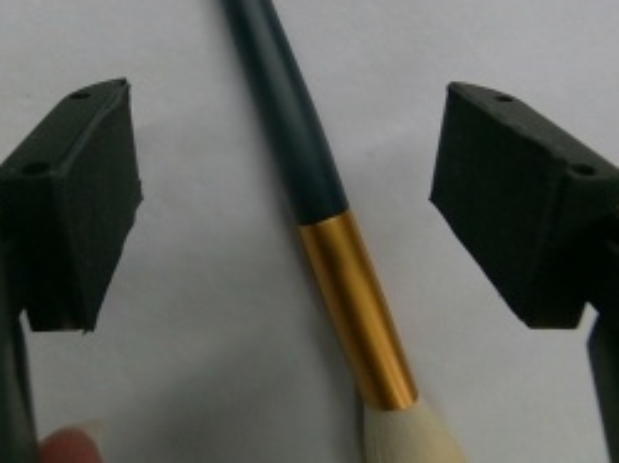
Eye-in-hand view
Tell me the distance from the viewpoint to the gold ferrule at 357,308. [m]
The gold ferrule at 357,308 sits about 0.121 m away.
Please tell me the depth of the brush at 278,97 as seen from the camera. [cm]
About 12.1 cm from the camera.
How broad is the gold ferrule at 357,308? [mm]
Maybe 12 mm.
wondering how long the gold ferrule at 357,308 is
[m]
0.048 m, roughly.
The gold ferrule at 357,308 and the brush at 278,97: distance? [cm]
roughly 5.1 cm
